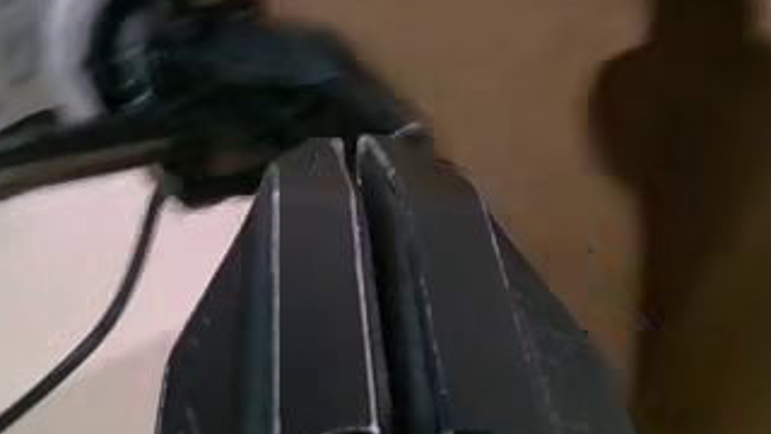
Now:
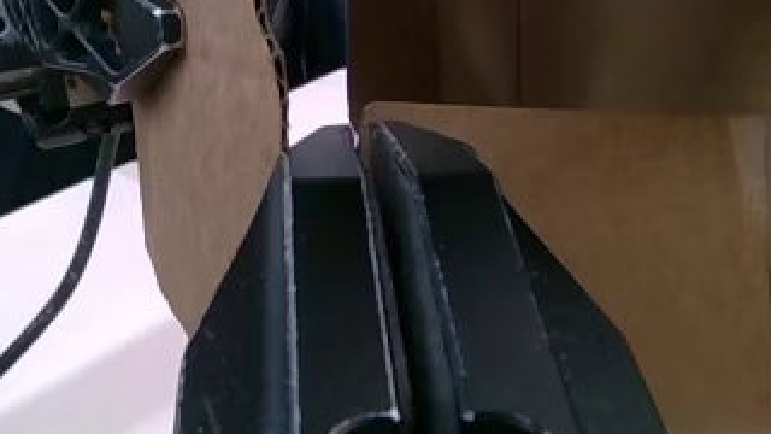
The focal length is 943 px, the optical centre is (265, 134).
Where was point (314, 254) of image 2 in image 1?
on the gripper
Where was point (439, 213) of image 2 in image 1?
on the gripper
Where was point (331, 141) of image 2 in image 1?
on the gripper
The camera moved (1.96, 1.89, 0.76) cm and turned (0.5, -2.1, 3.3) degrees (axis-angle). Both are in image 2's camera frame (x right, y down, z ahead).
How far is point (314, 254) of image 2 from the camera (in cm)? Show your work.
Same point in image 1: it moves with the camera, so can't triangulate
Estimated depth ≈ 7.0 cm
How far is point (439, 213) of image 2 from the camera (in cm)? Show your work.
Same point in image 1: it moves with the camera, so can't triangulate
Estimated depth ≈ 7.2 cm
